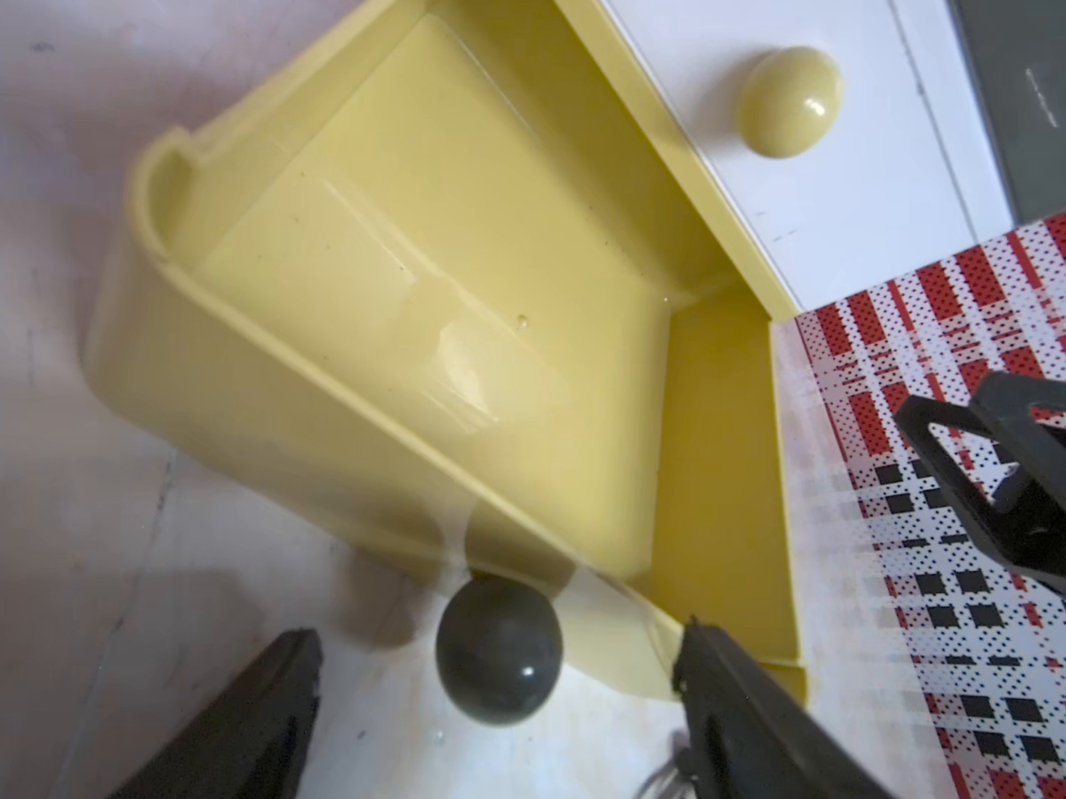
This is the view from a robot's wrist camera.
### The dark knob at x=498, y=649 width?
1) 13 mm
2) 6 mm
3) 27 mm
3

### I need the width of the yellow knob at x=793, y=86.
27 mm

### How far apart, point to point, are the dark knob at x=498, y=649 and the yellow knob at x=793, y=86?
1) 868 mm
2) 160 mm
3) 494 mm
4) 281 mm
2

### Work out how far the dark knob at x=498, y=649 is from the camera's viewpoint.
1) 63 mm
2) 100 mm
2

### Give the depth of the yellow knob at x=793, y=86 relative to the camera.
1) 50 mm
2) 30 mm
3) 84 mm
4) 140 mm
4

